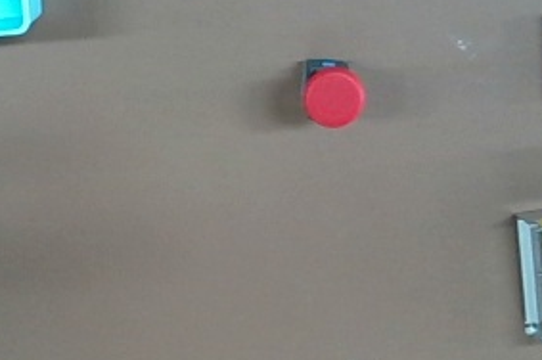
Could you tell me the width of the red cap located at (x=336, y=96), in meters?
About 0.04 m.

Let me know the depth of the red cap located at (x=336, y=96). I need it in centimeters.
Around 47 cm.

